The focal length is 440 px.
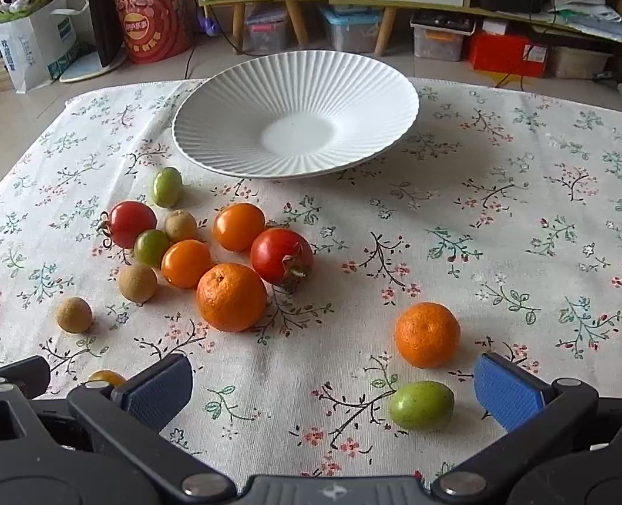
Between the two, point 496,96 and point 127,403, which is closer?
point 127,403

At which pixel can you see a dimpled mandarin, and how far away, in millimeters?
(231, 297), 242 millimeters

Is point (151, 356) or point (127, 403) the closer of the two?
point (127, 403)

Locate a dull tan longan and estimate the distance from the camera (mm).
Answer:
(180, 225), 302 mm

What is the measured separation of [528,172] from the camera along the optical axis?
13.64 inches

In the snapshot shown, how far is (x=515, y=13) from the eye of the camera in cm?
97.2

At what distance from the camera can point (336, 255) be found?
0.295 m

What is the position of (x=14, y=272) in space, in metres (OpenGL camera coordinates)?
(-0.252, -0.016, -0.309)

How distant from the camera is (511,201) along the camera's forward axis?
1.043 ft

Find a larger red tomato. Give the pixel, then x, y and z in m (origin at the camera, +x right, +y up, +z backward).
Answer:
(281, 256), at (-0.017, -0.002, -0.260)

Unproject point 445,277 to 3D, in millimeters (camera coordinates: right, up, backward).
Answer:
(89, -17, -281)

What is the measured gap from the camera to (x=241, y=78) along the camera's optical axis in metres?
0.409

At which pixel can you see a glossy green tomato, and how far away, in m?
[167,187], 0.331 m

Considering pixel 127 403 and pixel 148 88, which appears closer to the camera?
pixel 127 403

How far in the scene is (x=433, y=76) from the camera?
1.109m

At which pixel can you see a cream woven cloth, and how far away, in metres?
(543, 232), 0.296 metres

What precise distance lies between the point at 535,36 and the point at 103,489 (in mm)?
1345

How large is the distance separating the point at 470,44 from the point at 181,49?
3.040 ft

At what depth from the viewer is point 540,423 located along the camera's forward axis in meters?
0.069

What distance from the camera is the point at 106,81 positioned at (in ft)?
4.137

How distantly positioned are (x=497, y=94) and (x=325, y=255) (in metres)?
0.292

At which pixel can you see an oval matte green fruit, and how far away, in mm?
[420,406], 206 mm

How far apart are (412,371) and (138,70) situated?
1.387m
